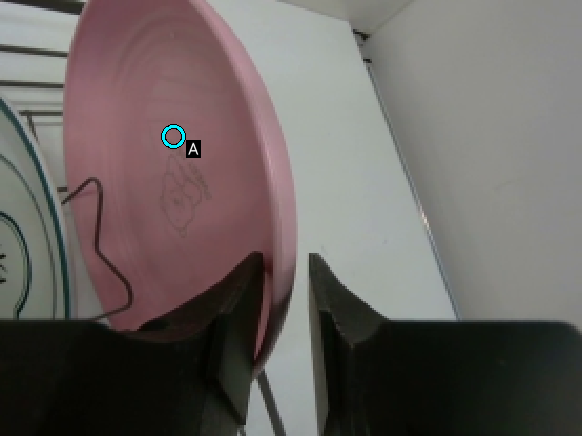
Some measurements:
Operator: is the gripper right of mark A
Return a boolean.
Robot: True
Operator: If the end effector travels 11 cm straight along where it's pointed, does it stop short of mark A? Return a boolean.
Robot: False
